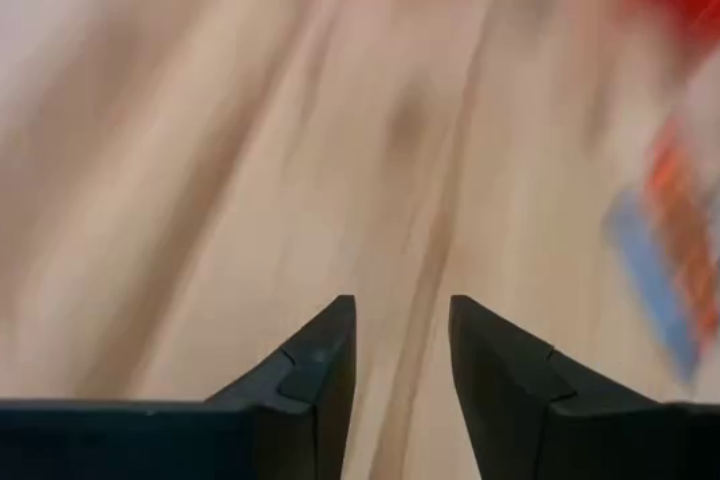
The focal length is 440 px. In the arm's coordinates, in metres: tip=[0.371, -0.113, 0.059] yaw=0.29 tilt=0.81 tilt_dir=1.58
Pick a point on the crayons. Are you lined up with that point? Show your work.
Crayons: pixel (680, 259)
Spot straight below the gripper: (347, 358)
Gap right in the picture ≈ 0.178 m
Gap up in the picture ≈ 0.058 m
Picture right, in the arm's axes = (cos(yaw), sin(yaw)) = (cos(0.29), sin(0.29)) = (0.958, 0.286)
Picture up, in the arm's axes = (-sin(yaw), cos(yaw)) = (-0.286, 0.958)
Move = gap right × picture right + gap up × picture up = 0.178 × (0.958, 0.286) + 0.058 × (-0.286, 0.958) = (0.154, 0.106) m
Goal = tip + move = (0.371, -0.113) + (0.154, 0.106) = (0.525, -0.007) m
Length of the move = √(0.154² + 0.106²) = 0.187 m
Lined up (within 0.02 m)? 0.187 ≥ 0.02, so no
